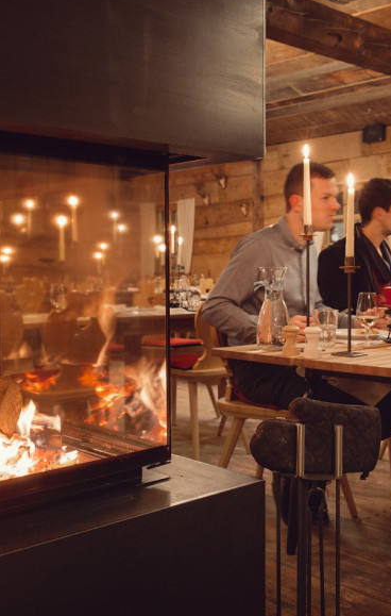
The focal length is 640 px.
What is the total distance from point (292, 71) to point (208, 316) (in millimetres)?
4299

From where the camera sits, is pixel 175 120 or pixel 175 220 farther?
pixel 175 220

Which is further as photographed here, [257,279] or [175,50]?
[257,279]

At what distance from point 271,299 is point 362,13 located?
369cm

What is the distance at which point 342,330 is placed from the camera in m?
2.57

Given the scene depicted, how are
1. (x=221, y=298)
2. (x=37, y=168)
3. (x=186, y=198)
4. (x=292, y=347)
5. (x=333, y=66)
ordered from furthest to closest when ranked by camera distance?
(x=186, y=198) > (x=333, y=66) > (x=221, y=298) > (x=292, y=347) > (x=37, y=168)

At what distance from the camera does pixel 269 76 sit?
20.3 feet

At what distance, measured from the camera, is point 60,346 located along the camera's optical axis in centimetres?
140

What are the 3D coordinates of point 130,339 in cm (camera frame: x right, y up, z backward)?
(-15, -7, -149)

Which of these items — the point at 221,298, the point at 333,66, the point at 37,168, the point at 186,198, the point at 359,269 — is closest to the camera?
the point at 37,168

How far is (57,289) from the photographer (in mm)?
1365

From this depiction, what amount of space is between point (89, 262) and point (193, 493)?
1.77ft

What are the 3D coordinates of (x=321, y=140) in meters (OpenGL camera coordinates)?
(1.43, 1.90, -7.29)

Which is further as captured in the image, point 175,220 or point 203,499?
point 175,220

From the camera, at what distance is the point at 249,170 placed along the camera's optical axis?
7958 mm

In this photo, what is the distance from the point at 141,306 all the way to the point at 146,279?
72mm

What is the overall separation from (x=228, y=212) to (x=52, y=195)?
23.0 ft

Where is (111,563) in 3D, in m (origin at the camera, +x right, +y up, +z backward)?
(-0.15, -0.46, -1.16)

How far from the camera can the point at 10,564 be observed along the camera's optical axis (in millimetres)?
1038

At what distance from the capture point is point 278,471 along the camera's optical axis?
3.70ft

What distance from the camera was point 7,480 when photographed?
118cm

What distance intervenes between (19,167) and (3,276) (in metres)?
0.22

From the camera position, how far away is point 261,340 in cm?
223
